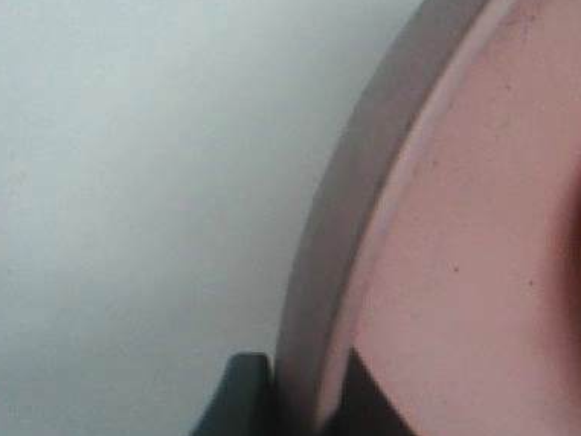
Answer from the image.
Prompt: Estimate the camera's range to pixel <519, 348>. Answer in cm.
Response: 14.6 centimetres

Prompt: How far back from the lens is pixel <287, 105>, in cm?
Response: 22.1 centimetres

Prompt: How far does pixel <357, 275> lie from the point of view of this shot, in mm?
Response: 90 millimetres

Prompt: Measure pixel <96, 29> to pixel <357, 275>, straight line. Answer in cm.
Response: 12.6 centimetres

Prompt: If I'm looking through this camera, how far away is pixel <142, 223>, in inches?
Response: 8.1 inches

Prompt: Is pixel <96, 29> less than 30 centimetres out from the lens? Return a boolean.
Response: True

